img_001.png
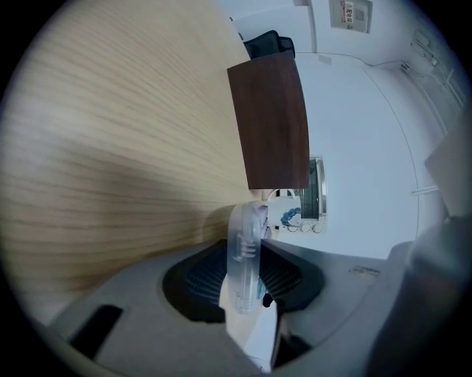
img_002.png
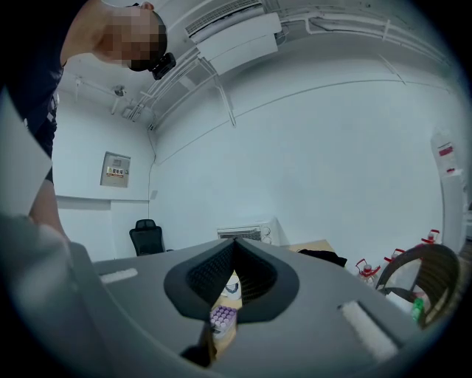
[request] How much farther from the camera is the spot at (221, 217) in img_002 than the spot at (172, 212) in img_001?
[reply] 106 centimetres
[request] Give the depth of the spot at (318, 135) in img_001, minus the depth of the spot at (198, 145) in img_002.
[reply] -69 centimetres
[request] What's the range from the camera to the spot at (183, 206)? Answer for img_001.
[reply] roughly 8 centimetres
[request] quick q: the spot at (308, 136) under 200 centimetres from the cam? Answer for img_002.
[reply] yes
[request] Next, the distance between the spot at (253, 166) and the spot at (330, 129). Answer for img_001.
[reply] roughly 95 centimetres
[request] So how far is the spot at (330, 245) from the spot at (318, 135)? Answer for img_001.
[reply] roughly 84 centimetres
